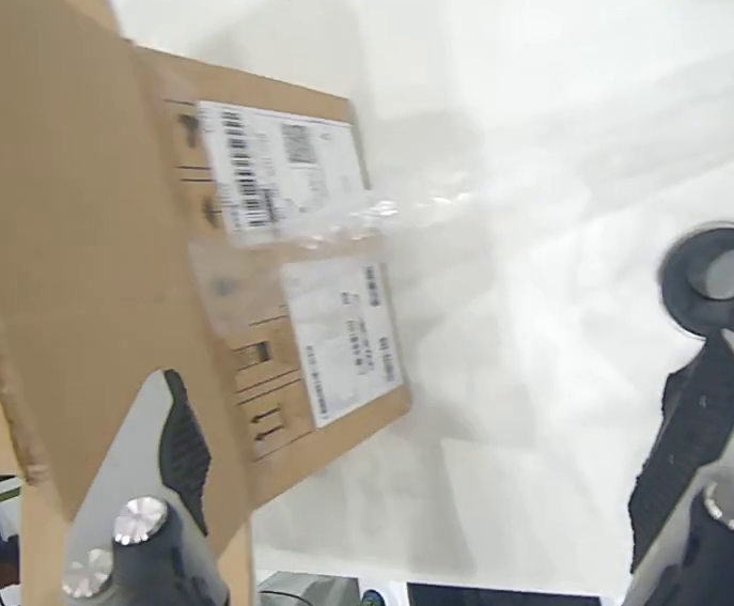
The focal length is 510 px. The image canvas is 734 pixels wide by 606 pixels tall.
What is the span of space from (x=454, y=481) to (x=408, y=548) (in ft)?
0.297

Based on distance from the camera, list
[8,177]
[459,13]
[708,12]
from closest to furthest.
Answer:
[8,177]
[708,12]
[459,13]

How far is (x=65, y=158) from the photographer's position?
18.7cm

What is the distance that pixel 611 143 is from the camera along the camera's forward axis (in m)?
0.279

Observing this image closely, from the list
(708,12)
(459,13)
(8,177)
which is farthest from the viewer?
(459,13)

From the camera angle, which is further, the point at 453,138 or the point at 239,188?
the point at 453,138

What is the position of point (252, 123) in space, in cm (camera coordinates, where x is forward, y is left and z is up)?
(29.9, 6.4, 9.8)

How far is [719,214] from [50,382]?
0.305 metres

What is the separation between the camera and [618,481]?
1.002 feet

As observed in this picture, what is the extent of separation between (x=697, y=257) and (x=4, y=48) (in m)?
0.261

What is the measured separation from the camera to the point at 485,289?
345 mm

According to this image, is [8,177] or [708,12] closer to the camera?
[8,177]

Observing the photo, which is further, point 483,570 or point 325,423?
point 483,570

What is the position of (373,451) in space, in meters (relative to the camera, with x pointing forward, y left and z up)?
(0.435, -0.001, -0.128)

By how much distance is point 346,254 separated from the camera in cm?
35.0

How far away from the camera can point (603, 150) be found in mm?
282

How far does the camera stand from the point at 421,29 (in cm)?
34.3

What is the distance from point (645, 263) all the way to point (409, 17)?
22.3 cm

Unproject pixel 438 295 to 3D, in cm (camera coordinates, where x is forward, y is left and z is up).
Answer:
(37.0, -4.8, 0.5)

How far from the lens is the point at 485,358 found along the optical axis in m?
0.353

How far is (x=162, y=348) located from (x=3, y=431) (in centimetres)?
34.2

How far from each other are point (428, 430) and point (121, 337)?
0.257m

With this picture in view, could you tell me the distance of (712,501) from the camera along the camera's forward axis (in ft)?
0.215
